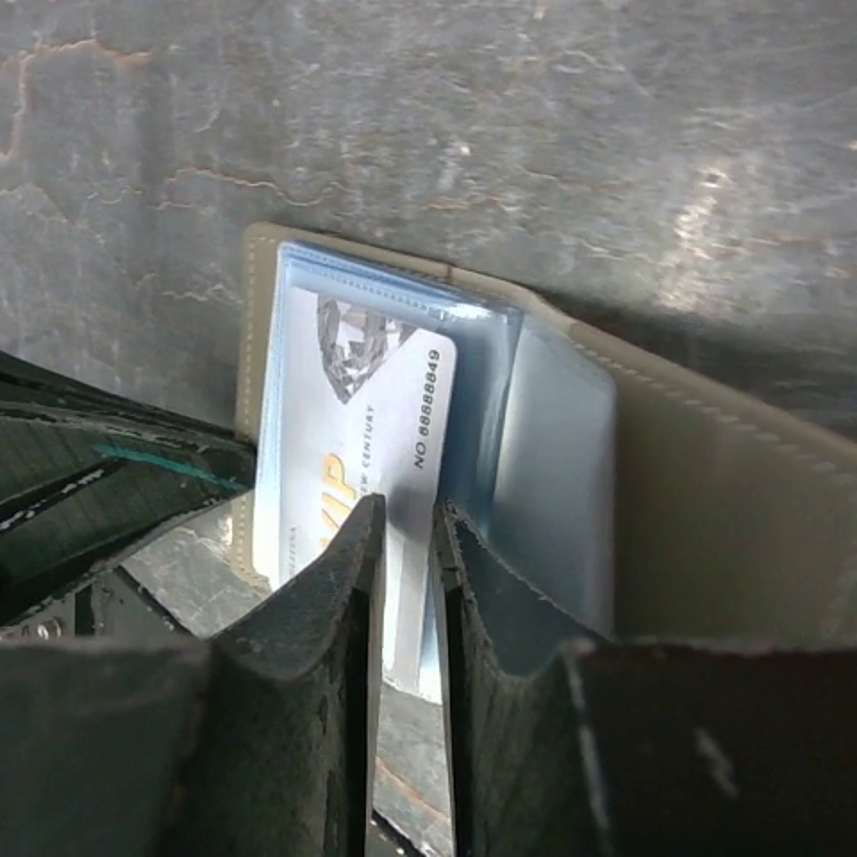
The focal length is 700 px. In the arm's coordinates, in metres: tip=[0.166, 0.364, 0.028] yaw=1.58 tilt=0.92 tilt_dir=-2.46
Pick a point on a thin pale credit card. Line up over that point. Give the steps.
Thin pale credit card: pixel (366, 388)
Where the gripper would land: (413, 510)
Offset right in the picture ≈ -0.013 m
Offset up in the picture ≈ 0.026 m
Picture right, in the arm's axes = (cos(yaw), sin(yaw)) = (cos(1.58), sin(1.58)) = (-0.009, 1.000)
Picture up, in the arm's axes = (-sin(yaw), cos(yaw)) = (-1.000, -0.009)
Move = offset right × picture right + offset up × picture up = -0.013 × (-0.009, 1.000) + 0.026 × (-1.000, -0.009) = (-0.026, -0.013) m
New position = tip + move = (0.166, 0.364) + (-0.026, -0.013) = (0.140, 0.351) m
Distance to move = √((-0.026)² + (-0.013)²) = 0.029 m
Lined up to begin with (within 0.02 m)? 0.029 ≥ 0.02, so no
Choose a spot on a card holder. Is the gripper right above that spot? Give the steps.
Card holder: pixel (763, 525)
Where the gripper would land: (413, 510)
Offset right in the picture ≈ 0.067 m
Offset up in the picture ≈ 0.008 m (measured in the arm's xy plane; from this camera angle, the point appears below the landing spot)
Picture right, in the arm's axes = (cos(yaw), sin(yaw)) = (cos(1.58), sin(1.58)) = (-0.009, 1.000)
Picture up, in the arm's axes = (-sin(yaw), cos(yaw)) = (-1.000, -0.009)
Move = offset right × picture right + offset up × picture up = 0.067 × (-0.009, 1.000) + 0.008 × (-1.000, -0.009) = (-0.009, 0.067) m
New position = tip + move = (0.166, 0.364) + (-0.009, 0.067) = (0.157, 0.431) m
Distance to move = √((-0.009)² + 0.067²) = 0.068 m
Lined up (within 0.02 m)? 0.068 ≥ 0.02, so no
